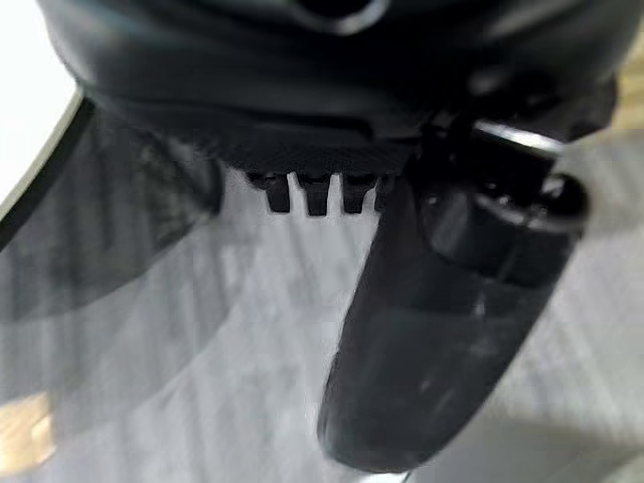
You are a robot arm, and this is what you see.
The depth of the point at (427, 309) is 5.7 cm.
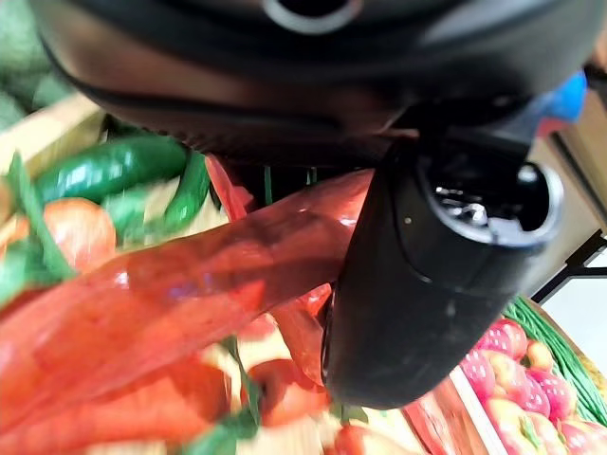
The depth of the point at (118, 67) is 4.7 cm.
